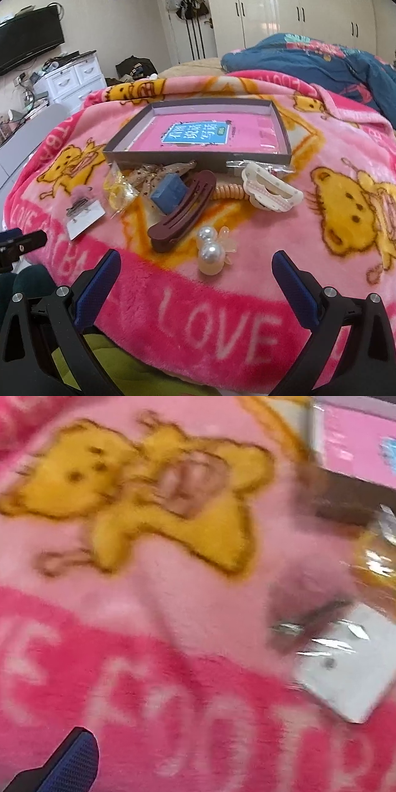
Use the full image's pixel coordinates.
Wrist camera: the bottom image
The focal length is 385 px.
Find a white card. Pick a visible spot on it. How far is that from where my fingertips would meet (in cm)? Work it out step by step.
Where the fingertips would meet: pixel (251, 728), depth ≈ 13.1 cm
White card: pixel (356, 660), depth ≈ 18.8 cm
Forward = object depth − fingertip depth = 18.8 − 13.1 = 5.7 cm
Right of the fingertips ≈ 5.2 cm
Down from the fingertips ≈ -1.9 cm
Distance = √(forward² + right² + down²) = √(5.7² + 5.2² + (-1.9)²) = 7.9 cm
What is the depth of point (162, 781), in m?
0.17
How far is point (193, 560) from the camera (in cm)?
21.4
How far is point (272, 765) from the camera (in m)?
0.16
